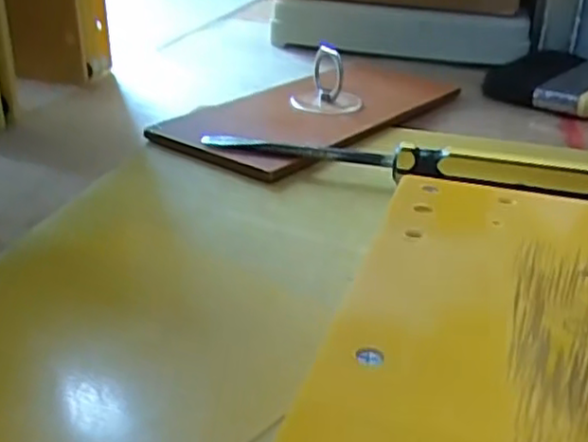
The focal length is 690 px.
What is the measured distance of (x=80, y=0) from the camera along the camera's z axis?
42.5 centimetres

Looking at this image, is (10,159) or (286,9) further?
(286,9)

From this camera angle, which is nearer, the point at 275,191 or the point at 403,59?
the point at 275,191

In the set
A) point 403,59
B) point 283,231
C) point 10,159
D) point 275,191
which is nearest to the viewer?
point 283,231

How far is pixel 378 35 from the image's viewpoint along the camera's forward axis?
1.656 feet

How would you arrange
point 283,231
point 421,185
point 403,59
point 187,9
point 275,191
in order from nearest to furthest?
point 421,185 → point 283,231 → point 275,191 → point 403,59 → point 187,9

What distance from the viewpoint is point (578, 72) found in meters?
0.453

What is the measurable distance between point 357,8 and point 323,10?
0.025 metres

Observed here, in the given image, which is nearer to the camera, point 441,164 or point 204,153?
point 441,164

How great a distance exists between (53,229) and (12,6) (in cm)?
22.1

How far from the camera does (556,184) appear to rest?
0.924ft

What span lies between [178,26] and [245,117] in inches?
21.52

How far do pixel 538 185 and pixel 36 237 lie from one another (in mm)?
199

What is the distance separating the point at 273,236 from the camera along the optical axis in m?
0.264

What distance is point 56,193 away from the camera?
0.998 ft

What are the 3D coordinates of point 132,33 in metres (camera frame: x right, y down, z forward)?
(-0.210, -0.243, 0.904)

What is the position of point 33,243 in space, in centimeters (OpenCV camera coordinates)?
(-9.6, 0.8, 25.6)

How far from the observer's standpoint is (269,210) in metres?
0.280

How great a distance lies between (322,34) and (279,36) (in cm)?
3.7

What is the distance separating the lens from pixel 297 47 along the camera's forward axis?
1.719ft

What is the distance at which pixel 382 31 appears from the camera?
50.5cm

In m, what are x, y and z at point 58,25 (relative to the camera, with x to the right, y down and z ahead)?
(-0.143, -0.119, 0.424)

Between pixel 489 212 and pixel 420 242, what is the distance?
3.1cm
